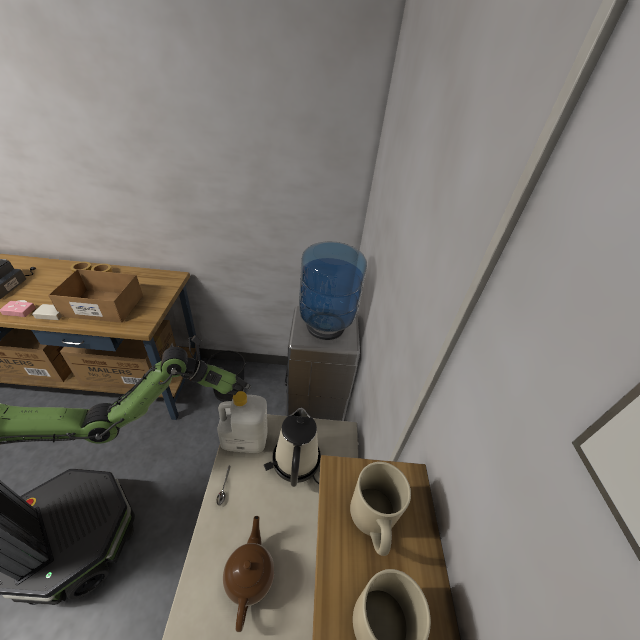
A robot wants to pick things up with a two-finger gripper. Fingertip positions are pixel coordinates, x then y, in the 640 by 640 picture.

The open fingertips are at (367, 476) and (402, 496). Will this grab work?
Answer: No

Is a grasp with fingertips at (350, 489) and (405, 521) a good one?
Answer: Yes

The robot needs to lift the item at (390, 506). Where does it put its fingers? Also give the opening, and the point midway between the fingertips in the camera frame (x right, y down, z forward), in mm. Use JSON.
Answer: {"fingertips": [[350, 487], [404, 521]], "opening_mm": 90, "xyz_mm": [86, 280, 505]}

